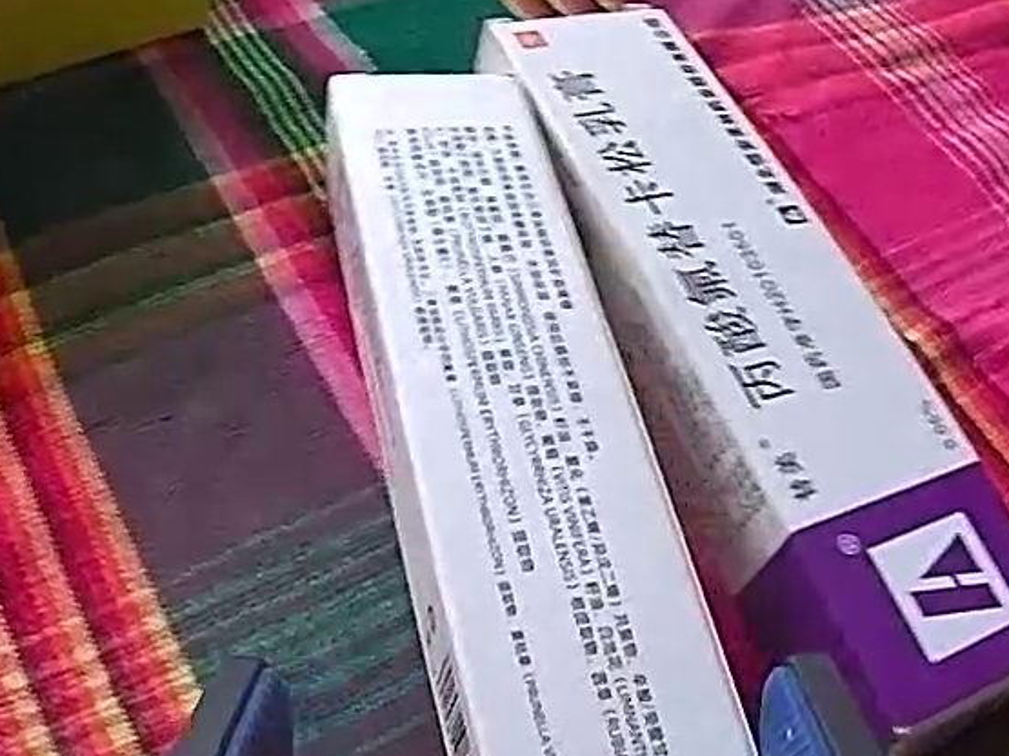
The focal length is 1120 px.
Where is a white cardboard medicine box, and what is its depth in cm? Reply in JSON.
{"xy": [542, 458], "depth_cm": 13.8}
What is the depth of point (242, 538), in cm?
14.8
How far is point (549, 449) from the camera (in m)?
0.139
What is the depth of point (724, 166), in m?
0.176
